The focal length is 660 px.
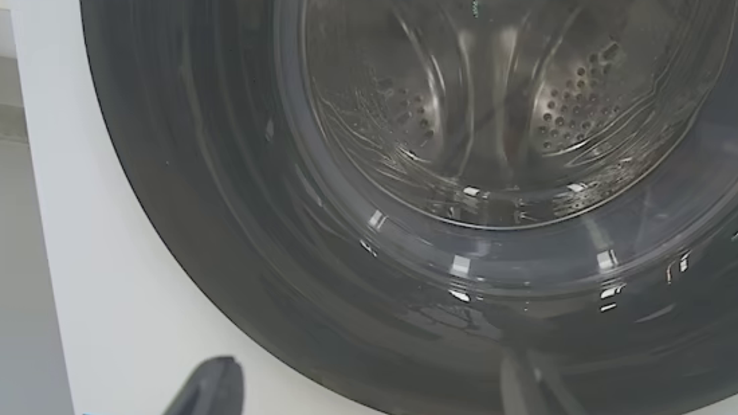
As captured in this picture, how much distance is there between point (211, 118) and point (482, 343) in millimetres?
212

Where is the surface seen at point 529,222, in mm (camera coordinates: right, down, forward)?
(110, 11, 454)

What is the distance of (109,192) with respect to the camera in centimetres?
41.6

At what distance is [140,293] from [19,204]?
25.71 inches

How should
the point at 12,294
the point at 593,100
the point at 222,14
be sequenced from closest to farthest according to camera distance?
1. the point at 222,14
2. the point at 593,100
3. the point at 12,294

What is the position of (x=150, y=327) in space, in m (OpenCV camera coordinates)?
(-0.151, 0.084, 0.462)

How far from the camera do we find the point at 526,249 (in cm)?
44.8

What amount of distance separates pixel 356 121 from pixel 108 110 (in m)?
0.145

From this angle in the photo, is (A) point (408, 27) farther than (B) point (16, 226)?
No

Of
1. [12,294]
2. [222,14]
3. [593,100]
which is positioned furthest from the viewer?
[12,294]

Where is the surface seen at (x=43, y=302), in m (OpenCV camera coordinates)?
(-0.394, 0.117, 0.808)

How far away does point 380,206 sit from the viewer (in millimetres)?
439

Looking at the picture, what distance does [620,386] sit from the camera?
1.326ft

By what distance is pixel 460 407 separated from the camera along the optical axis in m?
0.428

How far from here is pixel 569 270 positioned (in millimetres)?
434

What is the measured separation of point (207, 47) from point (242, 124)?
0.150 feet

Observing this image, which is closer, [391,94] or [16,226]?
[391,94]

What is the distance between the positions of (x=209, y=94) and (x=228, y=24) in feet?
0.126

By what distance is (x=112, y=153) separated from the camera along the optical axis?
405mm

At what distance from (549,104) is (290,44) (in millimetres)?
168

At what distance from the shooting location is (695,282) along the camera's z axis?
0.394 metres

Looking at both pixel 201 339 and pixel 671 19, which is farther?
pixel 201 339

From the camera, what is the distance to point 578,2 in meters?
0.394
